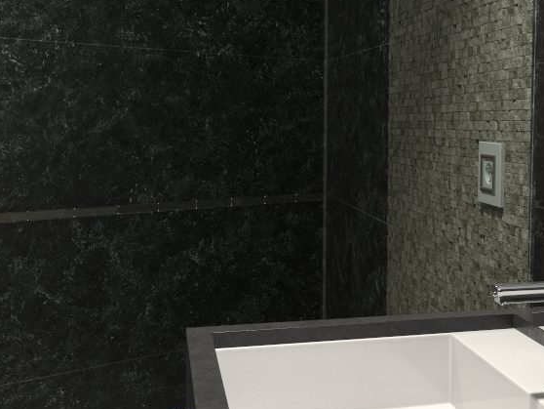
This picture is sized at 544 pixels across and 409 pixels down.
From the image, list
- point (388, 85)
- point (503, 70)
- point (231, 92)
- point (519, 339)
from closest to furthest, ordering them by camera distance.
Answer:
point (519, 339)
point (503, 70)
point (388, 85)
point (231, 92)

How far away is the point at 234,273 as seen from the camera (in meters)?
3.41

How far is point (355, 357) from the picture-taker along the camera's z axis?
1469 millimetres

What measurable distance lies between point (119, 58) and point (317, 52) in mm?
839

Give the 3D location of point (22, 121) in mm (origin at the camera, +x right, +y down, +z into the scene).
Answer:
(-774, -267, 2929)

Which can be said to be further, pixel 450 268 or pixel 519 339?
pixel 450 268

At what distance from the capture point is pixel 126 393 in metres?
3.21

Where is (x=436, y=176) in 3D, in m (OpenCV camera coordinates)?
(0.41, -0.07, 2.10)

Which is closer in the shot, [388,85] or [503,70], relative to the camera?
[503,70]

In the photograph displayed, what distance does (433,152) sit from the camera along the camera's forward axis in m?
2.11

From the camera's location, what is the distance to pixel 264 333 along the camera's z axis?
4.76ft

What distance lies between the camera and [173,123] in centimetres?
321

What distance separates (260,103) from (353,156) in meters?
0.52

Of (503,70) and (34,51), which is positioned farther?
(34,51)

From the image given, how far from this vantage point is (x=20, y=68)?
291cm

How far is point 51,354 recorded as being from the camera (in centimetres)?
305

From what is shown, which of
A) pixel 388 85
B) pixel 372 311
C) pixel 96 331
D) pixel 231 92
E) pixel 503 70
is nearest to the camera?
pixel 503 70

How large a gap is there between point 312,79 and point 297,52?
129mm

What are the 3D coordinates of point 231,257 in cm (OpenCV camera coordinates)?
(-15, 20, 339)

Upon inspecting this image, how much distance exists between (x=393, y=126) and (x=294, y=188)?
1.07m

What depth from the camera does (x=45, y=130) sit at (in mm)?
2967

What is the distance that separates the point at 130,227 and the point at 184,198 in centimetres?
23

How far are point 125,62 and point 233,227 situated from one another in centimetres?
74
